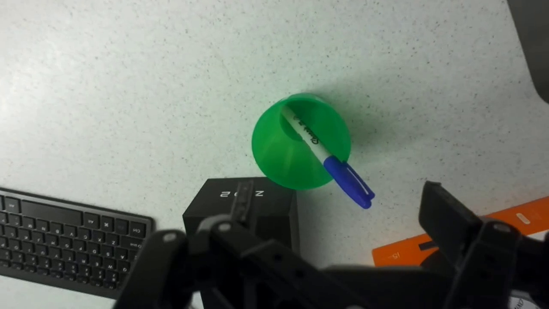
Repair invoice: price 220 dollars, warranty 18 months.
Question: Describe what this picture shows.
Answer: A robot gripper is above a pale speckled tabletop holding a green cup with a blue-capped marker in it, a black box, a keyboard and an orange item.

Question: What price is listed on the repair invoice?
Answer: 220 dollars

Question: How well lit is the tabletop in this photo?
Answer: The tabletop is brightly lit, with soft shadows.

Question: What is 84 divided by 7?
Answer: 12

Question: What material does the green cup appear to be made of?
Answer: Plastic

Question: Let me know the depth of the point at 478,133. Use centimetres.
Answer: 30.8 centimeters

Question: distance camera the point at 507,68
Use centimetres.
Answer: 28.3 centimeters

